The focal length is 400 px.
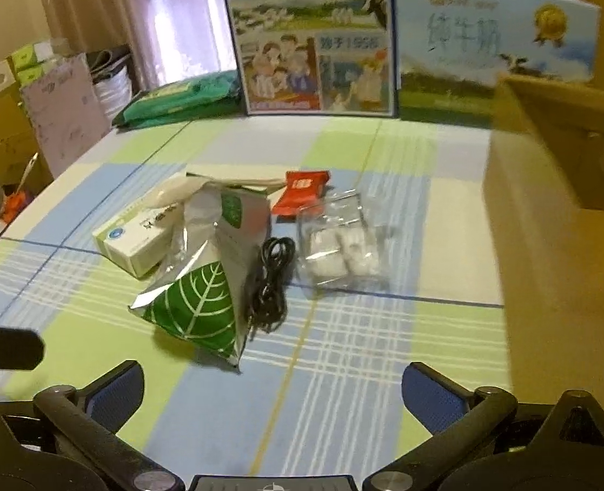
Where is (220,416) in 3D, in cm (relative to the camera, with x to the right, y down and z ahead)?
(-4.9, 10.5, 23.1)

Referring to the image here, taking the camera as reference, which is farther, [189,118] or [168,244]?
[189,118]

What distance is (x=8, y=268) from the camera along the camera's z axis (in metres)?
0.366

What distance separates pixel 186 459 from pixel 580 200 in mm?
422

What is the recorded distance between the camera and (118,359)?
269 mm

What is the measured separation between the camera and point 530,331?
20.3cm

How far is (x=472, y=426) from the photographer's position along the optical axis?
0.236ft

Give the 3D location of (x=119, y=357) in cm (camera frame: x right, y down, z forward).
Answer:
(-13.4, 8.2, 27.0)

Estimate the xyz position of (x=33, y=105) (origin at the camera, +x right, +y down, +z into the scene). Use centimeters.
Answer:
(-76.3, -42.0, 93.8)

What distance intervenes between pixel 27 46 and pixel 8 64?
193 millimetres

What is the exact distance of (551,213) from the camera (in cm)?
18.2

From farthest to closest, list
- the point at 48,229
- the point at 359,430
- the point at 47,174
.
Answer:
1. the point at 47,174
2. the point at 48,229
3. the point at 359,430

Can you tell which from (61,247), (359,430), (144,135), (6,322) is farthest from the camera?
(144,135)

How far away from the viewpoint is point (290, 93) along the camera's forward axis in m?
0.547

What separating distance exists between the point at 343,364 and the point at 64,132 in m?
1.225

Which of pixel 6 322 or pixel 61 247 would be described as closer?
pixel 6 322

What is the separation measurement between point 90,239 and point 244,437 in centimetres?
28.2

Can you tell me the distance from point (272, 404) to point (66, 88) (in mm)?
1285

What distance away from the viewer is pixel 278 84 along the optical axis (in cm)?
54.2

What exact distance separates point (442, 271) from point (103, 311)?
28.1 cm

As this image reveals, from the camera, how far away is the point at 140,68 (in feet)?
4.783

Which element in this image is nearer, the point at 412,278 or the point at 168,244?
the point at 412,278

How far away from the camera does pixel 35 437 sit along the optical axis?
2.54 inches
